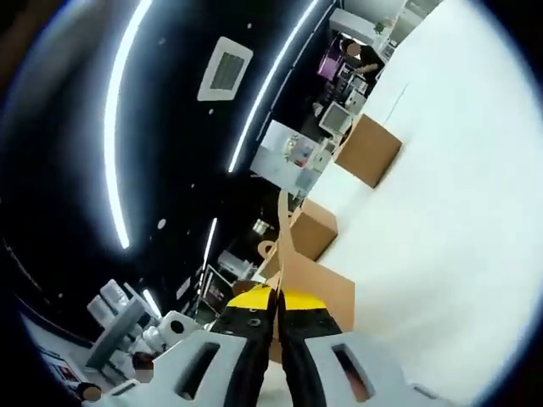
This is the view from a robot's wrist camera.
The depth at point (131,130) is 1.4 m.
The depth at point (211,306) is 0.8 m.
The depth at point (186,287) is 5.1 m.
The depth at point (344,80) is 2.4 m.
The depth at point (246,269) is 5.5 m.
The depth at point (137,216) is 2.2 m.
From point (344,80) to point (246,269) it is 5.7 m.
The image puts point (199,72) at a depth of 1.6 m.
